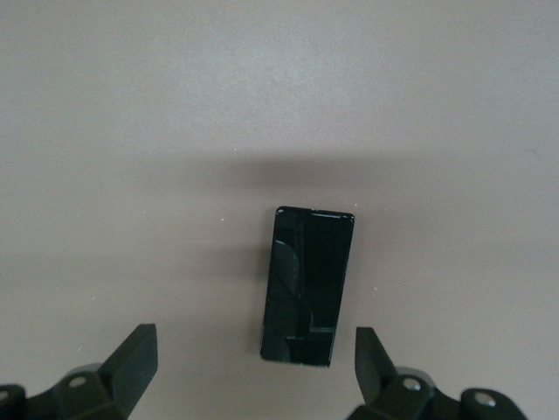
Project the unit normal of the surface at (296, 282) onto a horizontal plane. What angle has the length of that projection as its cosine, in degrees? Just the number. 89
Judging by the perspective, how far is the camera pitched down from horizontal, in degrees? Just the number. 76
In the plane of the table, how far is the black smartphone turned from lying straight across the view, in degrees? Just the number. 84
